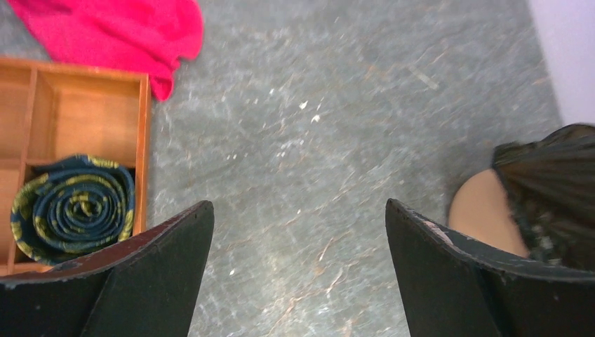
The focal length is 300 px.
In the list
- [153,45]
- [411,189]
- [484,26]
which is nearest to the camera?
[153,45]

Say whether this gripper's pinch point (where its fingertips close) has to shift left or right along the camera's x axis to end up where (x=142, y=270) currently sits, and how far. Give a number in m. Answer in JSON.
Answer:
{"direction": "left", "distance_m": 0.042}

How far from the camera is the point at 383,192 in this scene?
1.413 feet

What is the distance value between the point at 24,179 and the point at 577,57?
0.927 m

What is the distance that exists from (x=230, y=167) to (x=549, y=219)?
34.3 cm

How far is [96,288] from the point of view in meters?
0.064

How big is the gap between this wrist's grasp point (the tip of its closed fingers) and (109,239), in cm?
19.7

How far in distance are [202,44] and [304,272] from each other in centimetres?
30.4

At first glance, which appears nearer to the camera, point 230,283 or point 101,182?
point 101,182

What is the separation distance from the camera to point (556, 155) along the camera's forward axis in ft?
1.047

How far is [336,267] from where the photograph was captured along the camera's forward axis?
0.385 meters

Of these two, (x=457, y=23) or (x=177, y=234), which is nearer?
(x=177, y=234)

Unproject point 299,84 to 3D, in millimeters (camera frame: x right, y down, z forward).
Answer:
(-3, -115, 410)

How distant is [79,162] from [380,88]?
39.0 centimetres

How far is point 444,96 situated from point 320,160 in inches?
10.57

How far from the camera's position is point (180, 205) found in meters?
0.328

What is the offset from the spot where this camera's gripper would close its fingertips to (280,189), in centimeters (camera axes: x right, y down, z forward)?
(-2.5, 0.6, 22.5)

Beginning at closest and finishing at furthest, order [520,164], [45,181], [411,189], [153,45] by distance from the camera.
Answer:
[45,181], [153,45], [520,164], [411,189]

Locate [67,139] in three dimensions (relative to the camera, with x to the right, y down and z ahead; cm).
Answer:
(-23.3, -3.0, 29.7)

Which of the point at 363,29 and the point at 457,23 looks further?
the point at 457,23

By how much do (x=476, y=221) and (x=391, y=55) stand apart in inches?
11.46

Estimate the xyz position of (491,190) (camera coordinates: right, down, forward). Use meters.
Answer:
(0.289, 0.032, 0.460)

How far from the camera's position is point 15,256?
23.8 cm

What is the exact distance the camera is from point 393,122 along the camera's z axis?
1.511 ft

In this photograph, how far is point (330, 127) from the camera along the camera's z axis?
1.368 ft

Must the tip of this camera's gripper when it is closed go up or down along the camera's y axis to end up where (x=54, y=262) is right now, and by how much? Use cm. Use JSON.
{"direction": "down", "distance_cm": 5.3}

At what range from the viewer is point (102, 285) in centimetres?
6.7
